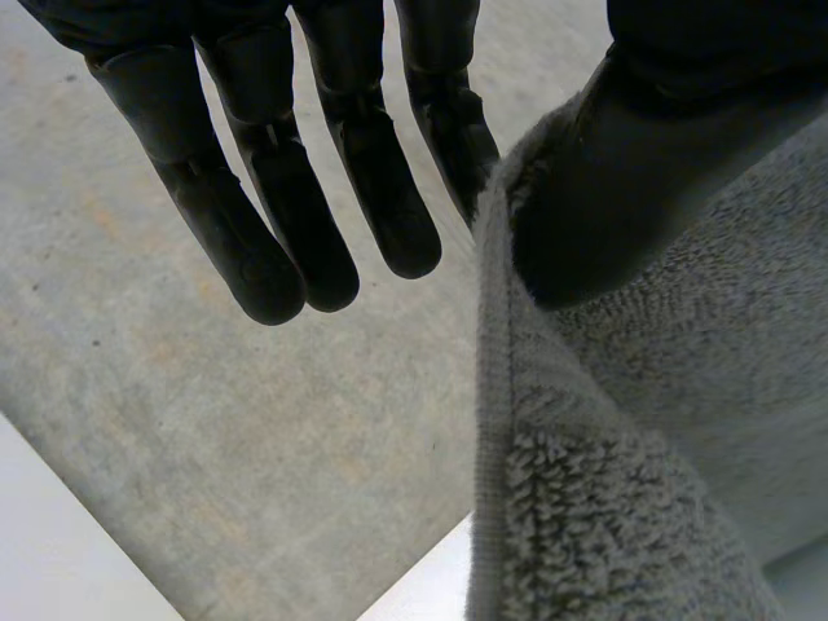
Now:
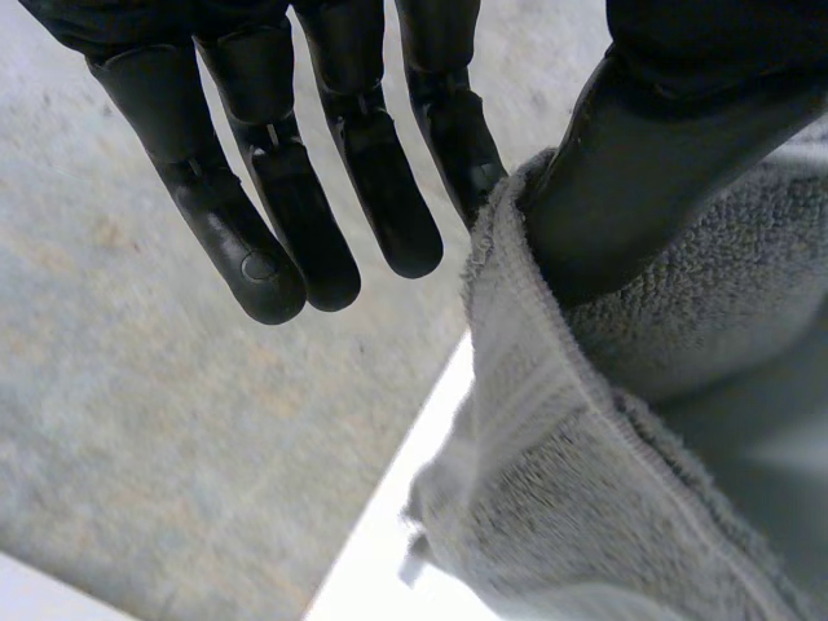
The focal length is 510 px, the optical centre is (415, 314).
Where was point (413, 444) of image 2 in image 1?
[452, 548]
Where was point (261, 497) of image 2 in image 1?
[310, 546]
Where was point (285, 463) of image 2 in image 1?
[339, 524]
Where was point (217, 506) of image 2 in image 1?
[273, 542]
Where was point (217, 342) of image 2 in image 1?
[319, 402]
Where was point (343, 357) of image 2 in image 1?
[416, 448]
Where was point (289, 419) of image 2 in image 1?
[354, 487]
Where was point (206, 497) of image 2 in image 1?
[266, 531]
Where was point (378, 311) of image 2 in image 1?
[458, 417]
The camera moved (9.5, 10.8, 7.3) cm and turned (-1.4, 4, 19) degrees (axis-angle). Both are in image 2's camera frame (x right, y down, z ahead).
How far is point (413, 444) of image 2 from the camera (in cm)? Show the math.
Match in image 1: (452, 548)
Lens distortion: small
Corrected for the turn = (452, 548) rotated by (1.4, -4, -19) degrees = (488, 513)
Parallax in x = 488 − 413 = 75 px
Pixels from centre = 488 − 415 = 73 px
Depth = (focal length × move right − pixels from centre × move ahead) / parallax = (510 × 9.5 − 73 × 7.3) / 75 = (4845 − 532.9) / 75 = 4312.1 / 75 = 57.5 cm
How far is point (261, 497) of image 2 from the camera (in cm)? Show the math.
Match in image 1: (310, 546)
Lens distortion: small
Corrected for the turn = (310, 546) rotated by (1.4, -4, -19) degrees = (354, 561)
Parallax in x = 354 − 261 = 93 px
Pixels from centre = 354 − 415 = -61 px
Depth = (focal length × move right − pixels from centre × move ahead) / parallax = (510 × 9.5 − (-61) × 7.3) / 93 = (4845 − (-445.3)) / 93 = 5290.3 / 93 = 56.9 cm
